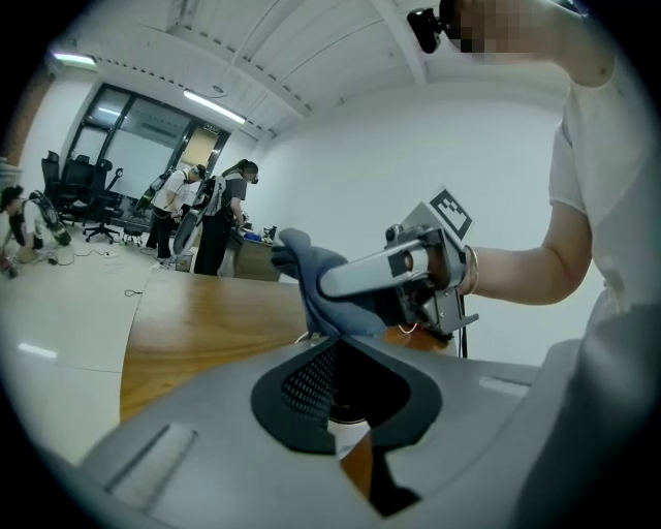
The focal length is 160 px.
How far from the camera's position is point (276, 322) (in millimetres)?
294

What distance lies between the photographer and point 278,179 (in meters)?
1.999

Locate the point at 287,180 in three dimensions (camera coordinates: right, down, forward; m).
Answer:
(-0.595, -1.061, 1.834)

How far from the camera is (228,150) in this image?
2486 mm

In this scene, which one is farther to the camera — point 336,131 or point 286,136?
point 286,136

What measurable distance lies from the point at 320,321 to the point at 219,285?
33.9 cm

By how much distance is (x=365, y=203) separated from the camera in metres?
1.104

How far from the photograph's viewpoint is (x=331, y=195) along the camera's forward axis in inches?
52.12

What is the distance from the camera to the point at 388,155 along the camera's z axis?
40.82 inches

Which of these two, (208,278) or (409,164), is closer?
(208,278)

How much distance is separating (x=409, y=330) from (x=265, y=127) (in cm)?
414.8

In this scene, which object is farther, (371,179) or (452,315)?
(371,179)

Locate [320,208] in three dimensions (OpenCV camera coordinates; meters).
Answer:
(-0.119, -0.495, 1.374)

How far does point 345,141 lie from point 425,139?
79.8cm

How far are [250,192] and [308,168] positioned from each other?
5.404 feet

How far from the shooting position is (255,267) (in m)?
1.333

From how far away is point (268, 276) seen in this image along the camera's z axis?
4.808 feet
